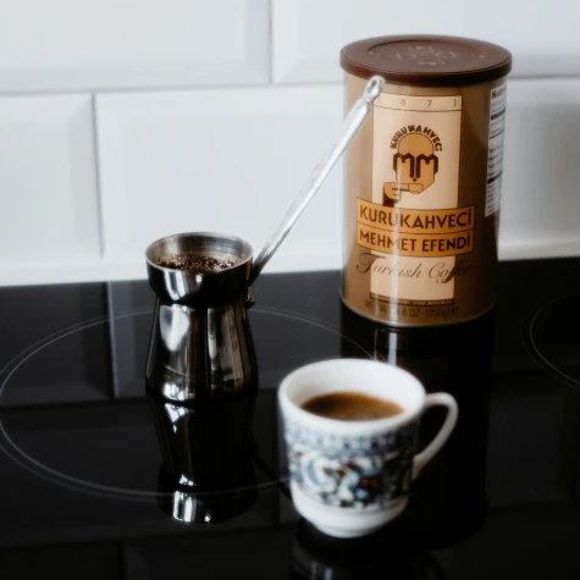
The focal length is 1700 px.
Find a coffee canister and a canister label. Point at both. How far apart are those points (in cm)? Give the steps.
Coffee canister: at (424, 180), depth ≈ 80.9 cm
Canister label: at (415, 200), depth ≈ 81.2 cm
Offset in the image plane ≈ 1.1 cm
Depth offset = 81.2 − 80.9 = 0.3 cm
Distance = √(offset in the image plane² + depth offset²) = √(1.1² + 0.3²) = 1.1 cm
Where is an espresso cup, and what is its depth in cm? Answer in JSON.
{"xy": [355, 451], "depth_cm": 66.2}
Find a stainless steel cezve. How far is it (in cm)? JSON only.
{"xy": [221, 297], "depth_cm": 76.0}
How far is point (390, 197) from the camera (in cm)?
81.5
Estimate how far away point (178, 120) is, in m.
0.898
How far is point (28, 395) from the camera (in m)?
0.787
